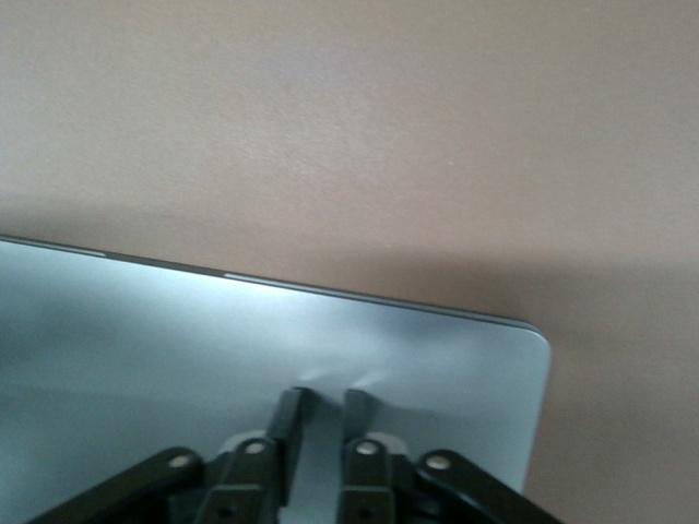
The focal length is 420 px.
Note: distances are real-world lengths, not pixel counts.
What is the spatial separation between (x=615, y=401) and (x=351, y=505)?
124 mm

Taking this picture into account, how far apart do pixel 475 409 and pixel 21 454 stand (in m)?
0.201

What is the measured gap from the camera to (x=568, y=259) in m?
0.157

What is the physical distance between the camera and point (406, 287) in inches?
6.52

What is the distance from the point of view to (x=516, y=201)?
0.157 meters

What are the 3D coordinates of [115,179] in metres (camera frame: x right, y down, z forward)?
(-0.100, -0.036, 0.177)

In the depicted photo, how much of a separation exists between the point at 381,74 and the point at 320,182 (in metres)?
0.047

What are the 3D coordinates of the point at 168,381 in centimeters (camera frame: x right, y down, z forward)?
(-7.6, 4.9, 17.5)

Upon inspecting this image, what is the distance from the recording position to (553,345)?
0.527 feet

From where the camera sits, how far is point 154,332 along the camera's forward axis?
174 millimetres

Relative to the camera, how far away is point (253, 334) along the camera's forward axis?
16.8cm

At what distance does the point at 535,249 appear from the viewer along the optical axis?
0.158 metres

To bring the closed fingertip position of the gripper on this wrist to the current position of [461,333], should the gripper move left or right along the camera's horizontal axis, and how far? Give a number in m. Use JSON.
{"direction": "right", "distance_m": 0.052}

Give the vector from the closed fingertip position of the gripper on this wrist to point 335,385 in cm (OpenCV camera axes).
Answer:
(0.4, -1.2, 0.2)

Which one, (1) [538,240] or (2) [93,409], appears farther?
(2) [93,409]

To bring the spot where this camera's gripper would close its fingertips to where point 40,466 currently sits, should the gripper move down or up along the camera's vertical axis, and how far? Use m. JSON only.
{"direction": "down", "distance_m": 0.032}

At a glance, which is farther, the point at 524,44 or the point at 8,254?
the point at 8,254

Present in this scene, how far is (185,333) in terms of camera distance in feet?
0.565

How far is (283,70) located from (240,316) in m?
0.098

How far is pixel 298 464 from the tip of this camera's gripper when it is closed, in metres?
0.025

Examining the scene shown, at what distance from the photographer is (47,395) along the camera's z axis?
0.184 metres

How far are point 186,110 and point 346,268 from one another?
3.59 inches

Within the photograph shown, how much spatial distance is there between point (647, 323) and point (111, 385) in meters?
0.216

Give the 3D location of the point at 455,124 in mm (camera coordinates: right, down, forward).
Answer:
(39, -52, 157)
